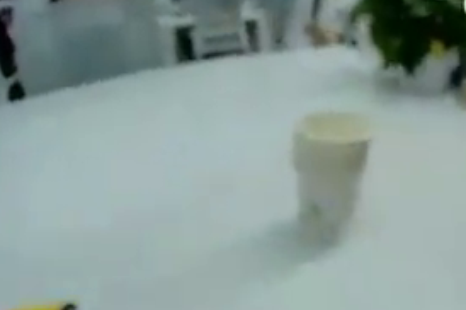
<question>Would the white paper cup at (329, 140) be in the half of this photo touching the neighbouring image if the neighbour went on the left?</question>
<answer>no</answer>
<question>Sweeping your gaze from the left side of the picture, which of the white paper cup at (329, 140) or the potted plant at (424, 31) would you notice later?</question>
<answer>the potted plant</answer>
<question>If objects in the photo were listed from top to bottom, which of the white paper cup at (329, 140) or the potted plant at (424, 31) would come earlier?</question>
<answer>the potted plant</answer>
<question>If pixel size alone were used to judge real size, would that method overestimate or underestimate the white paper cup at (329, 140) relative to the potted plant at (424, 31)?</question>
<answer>overestimate</answer>
